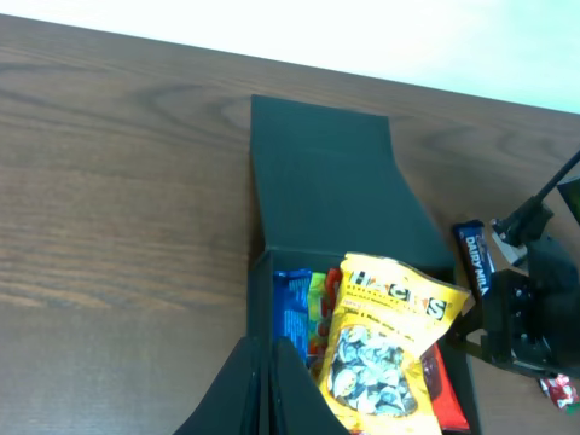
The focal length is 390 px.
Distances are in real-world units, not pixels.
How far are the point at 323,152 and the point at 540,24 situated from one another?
1.177 feet

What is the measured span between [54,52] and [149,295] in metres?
0.32

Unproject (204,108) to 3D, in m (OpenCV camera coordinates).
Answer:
(-0.108, -0.138, 0.488)

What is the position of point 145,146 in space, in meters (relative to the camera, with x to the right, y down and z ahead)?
(-0.167, -0.082, 0.442)

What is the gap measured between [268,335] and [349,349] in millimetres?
71

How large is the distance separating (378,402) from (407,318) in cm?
7.8

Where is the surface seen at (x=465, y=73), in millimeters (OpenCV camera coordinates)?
(271, -224, 624)

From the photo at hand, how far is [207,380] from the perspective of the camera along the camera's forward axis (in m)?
0.37

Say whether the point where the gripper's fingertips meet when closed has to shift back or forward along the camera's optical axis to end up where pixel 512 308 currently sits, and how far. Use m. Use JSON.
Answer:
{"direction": "forward", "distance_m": 0.198}

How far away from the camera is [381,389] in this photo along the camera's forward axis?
13.22 inches

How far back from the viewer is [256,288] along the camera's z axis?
38.9 centimetres

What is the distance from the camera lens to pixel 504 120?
65.2cm

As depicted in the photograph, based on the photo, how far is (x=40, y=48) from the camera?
1.477 ft

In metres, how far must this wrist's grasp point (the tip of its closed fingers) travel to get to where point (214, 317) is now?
0.32

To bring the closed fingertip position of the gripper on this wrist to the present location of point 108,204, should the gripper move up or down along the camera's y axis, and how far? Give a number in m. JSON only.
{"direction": "up", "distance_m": 0.047}

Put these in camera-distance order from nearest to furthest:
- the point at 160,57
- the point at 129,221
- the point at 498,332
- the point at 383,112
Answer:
1. the point at 498,332
2. the point at 129,221
3. the point at 160,57
4. the point at 383,112

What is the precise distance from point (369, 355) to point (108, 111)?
386mm

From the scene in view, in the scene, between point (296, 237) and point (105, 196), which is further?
point (105, 196)

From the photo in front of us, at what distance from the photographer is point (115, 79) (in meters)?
0.47

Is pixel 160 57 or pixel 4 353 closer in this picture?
pixel 4 353

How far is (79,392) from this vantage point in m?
0.33

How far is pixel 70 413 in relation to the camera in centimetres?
32.5

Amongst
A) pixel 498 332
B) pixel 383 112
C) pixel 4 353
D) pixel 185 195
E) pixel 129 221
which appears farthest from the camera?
pixel 383 112

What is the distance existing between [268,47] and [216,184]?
0.22m

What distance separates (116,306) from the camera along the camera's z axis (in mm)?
369

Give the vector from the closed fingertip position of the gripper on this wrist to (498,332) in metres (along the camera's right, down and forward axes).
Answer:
(0.158, 0.050, 0.198)

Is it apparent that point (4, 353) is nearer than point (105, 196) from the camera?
Yes
